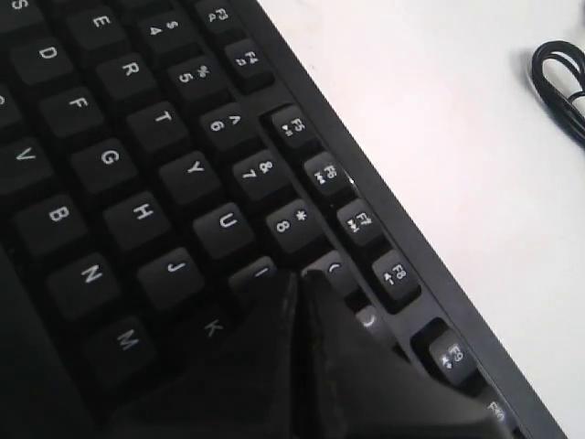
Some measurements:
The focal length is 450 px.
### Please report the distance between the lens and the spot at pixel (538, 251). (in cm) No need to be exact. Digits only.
19

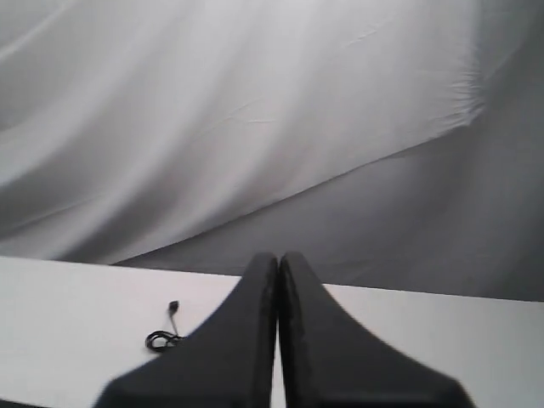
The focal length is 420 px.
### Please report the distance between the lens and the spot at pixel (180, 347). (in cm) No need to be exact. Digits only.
7

